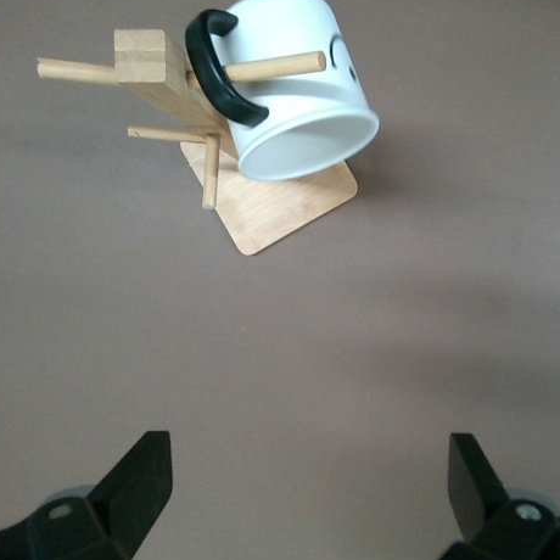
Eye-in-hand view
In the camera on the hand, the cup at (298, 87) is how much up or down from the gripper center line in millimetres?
Estimate: 159 mm up.
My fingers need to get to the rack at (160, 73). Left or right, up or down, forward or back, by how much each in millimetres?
Head 76 mm to the left, 156 mm up and 75 mm forward.
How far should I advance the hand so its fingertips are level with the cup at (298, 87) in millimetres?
106 mm more.
